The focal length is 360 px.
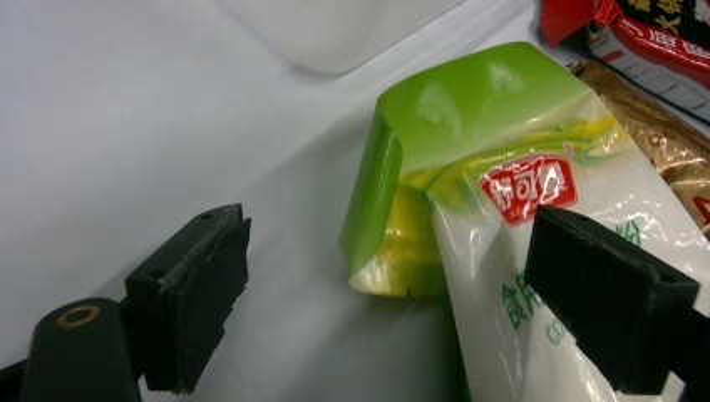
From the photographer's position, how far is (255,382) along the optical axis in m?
0.10

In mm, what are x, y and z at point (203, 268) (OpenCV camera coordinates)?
(-29, 13, 70)

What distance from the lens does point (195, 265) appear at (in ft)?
0.23

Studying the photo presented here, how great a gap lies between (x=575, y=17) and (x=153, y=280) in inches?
9.73

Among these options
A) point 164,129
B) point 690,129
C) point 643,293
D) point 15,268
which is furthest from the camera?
point 690,129

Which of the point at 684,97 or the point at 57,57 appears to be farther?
the point at 684,97

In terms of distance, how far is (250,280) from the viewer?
111 millimetres

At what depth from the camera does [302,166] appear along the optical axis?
0.443ft

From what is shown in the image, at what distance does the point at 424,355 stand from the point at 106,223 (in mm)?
105

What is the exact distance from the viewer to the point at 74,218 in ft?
0.34

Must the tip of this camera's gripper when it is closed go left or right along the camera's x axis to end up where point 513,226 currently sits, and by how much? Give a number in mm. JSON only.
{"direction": "right", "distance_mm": 37}

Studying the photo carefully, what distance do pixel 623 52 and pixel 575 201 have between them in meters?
0.15

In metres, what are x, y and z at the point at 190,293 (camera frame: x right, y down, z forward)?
(-0.030, 0.017, 0.065)

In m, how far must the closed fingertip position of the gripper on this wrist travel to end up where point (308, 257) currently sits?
0.03

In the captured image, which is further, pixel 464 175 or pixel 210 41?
pixel 210 41

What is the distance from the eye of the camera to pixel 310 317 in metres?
0.11

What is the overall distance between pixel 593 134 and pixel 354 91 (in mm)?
96

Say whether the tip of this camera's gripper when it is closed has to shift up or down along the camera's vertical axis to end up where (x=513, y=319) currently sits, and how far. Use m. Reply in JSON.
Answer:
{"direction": "down", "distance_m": 0.022}

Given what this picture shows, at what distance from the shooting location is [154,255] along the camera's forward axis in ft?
0.23

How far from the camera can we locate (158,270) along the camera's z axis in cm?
6.4

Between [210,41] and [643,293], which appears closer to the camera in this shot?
[643,293]

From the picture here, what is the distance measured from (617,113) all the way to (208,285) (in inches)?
7.23

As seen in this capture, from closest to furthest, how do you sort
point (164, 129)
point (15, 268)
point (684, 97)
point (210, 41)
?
point (15, 268), point (164, 129), point (210, 41), point (684, 97)

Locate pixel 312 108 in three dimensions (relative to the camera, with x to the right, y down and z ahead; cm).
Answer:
(-1.8, -3.8, 15.0)

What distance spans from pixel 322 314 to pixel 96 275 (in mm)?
64

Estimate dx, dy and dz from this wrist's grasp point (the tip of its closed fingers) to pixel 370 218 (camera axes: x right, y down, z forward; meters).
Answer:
(-0.005, -0.003, -0.014)

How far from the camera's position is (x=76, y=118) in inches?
4.67
